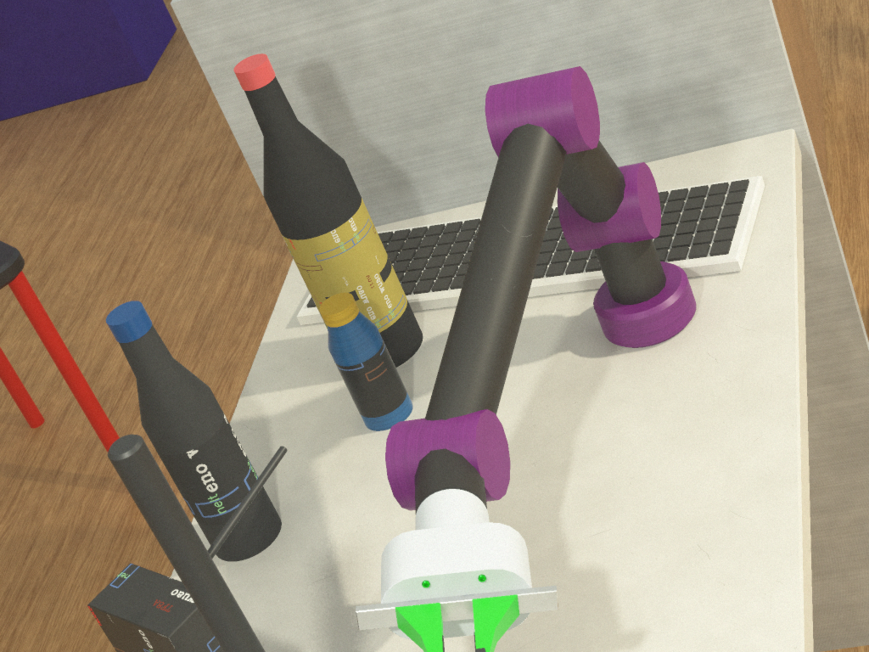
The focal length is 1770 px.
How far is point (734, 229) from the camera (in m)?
1.53
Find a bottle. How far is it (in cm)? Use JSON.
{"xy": [365, 364], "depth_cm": 146.3}
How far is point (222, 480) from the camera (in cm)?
138.3
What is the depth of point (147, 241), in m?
3.59
